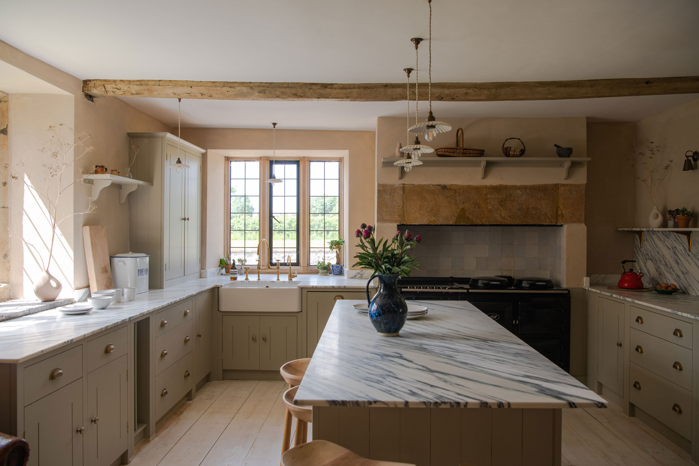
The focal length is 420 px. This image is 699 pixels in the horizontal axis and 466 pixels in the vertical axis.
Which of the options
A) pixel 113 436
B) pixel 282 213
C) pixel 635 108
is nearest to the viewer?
pixel 113 436

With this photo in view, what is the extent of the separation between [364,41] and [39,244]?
8.59ft

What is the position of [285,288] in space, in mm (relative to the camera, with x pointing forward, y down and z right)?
(4082, 539, -624)

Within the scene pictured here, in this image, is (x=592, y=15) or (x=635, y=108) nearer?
(x=592, y=15)

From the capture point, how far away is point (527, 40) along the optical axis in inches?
98.2

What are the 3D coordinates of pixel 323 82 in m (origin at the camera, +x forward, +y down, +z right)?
(3.23, -1.16, -0.20)

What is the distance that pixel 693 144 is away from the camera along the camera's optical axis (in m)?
3.53

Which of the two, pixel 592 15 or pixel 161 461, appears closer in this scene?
pixel 592 15

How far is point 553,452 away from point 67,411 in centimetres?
218

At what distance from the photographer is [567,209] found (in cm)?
413

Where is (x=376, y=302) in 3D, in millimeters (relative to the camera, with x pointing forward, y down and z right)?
(2117, 351, 139)

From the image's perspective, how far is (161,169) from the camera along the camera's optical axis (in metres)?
3.80

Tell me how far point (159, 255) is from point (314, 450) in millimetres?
2867

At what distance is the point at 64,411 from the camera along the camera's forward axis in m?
2.01

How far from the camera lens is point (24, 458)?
4.87ft

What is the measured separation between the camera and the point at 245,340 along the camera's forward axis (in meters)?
4.06

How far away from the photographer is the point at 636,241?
4.25 meters

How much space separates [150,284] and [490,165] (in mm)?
3392

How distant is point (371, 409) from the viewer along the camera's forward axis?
1651mm

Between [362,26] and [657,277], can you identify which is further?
[657,277]

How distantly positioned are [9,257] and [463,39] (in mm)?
3356

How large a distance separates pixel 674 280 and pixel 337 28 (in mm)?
3554

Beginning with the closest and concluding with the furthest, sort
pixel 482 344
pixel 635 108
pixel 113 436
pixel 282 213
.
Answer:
pixel 482 344, pixel 113 436, pixel 635 108, pixel 282 213
